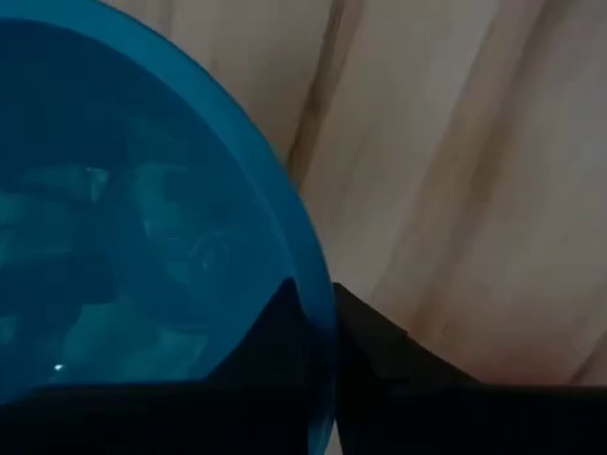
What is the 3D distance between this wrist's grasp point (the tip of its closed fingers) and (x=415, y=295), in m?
0.088

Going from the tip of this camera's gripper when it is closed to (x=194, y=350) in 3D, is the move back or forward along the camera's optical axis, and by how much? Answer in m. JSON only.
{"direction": "forward", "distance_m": 0.038}

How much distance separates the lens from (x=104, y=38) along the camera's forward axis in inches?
3.30

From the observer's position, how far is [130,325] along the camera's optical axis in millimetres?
152

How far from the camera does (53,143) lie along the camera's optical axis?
0.132 metres

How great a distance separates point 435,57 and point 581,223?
0.287 feet

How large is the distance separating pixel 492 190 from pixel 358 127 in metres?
0.059

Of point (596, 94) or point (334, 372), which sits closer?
point (334, 372)

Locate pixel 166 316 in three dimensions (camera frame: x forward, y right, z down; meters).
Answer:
(0.151, -0.051, 0.033)

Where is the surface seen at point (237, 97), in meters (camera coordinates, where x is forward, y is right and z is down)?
(0.168, -0.027, -0.053)

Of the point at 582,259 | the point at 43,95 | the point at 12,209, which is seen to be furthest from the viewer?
the point at 582,259

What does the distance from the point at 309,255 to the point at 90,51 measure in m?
0.081

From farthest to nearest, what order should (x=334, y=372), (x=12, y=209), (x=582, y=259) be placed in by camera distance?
1. (x=582, y=259)
2. (x=12, y=209)
3. (x=334, y=372)

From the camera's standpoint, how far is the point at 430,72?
155mm

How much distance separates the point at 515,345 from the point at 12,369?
20.6 centimetres

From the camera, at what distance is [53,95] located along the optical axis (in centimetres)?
11.9

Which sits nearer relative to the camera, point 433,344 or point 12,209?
point 12,209

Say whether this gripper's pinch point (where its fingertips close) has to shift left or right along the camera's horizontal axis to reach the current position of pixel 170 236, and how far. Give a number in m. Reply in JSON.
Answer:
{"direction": "left", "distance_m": 0.054}

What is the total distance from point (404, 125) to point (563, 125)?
0.058 meters

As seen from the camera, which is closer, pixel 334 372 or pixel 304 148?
pixel 334 372

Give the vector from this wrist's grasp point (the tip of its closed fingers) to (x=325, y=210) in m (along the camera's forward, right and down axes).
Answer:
(0.068, 0.003, -0.027)

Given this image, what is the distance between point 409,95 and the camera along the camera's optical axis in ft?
0.519

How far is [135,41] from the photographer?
0.082 metres

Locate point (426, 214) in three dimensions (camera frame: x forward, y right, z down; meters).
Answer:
(0.172, 0.051, -0.006)

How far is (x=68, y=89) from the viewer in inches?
4.63

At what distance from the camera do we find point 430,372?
0.204 feet

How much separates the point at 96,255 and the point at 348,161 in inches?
4.12
